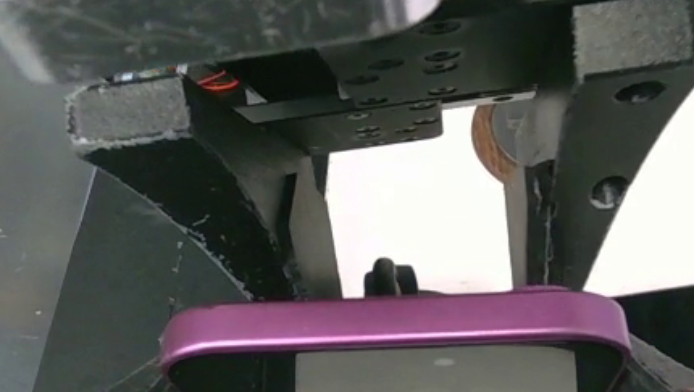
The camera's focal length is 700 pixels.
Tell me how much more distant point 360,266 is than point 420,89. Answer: 25.6 centimeters.
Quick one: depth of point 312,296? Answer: 17.1 centimeters.
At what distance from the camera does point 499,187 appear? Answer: 42.2 centimeters.
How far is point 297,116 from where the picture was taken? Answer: 16.4 centimeters.
